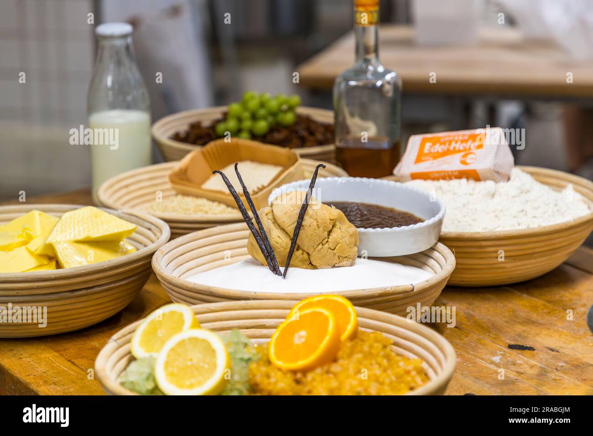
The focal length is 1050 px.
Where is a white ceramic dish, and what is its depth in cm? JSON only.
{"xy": [385, 199], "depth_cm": 95.0}
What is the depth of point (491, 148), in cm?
98.5
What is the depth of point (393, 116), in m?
1.075
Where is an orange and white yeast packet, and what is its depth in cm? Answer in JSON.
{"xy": [457, 157], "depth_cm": 100.2}
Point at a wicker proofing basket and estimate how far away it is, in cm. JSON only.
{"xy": [267, 324], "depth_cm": 78.3}
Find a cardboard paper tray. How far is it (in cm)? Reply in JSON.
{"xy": [228, 156], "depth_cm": 110.8}
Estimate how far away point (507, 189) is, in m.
0.963
